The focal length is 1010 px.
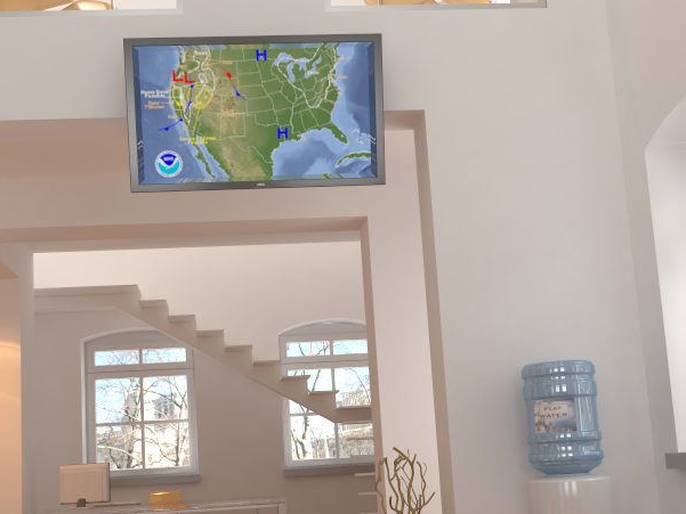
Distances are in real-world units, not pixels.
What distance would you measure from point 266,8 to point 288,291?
6.44 m

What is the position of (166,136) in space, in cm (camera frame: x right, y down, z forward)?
(-95, -65, 546)

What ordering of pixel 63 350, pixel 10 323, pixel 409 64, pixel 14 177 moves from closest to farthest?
pixel 409 64
pixel 14 177
pixel 10 323
pixel 63 350

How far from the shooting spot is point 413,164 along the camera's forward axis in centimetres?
825

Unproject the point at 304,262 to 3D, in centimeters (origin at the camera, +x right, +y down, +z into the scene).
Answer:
(-46, 7, 1208)

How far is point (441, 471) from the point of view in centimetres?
567

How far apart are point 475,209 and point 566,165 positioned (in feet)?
1.96

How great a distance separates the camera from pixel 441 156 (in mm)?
5747

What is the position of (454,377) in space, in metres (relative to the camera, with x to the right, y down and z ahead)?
(0.61, 0.66, 5.49)

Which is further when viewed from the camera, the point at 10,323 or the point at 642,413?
the point at 10,323

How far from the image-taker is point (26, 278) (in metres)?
10.1

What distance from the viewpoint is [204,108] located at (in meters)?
5.48

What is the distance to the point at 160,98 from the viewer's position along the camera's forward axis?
5446 mm

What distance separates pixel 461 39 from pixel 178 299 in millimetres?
6700

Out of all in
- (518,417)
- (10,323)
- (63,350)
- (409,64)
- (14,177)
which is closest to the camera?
(518,417)

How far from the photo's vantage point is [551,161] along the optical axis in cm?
581

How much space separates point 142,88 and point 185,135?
0.34 metres

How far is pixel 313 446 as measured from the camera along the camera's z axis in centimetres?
1371

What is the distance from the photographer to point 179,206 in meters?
8.03

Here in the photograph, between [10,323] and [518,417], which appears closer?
[518,417]

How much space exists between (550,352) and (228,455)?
6658mm

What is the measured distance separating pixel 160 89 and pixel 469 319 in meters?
2.09

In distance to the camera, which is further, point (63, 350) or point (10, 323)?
point (63, 350)
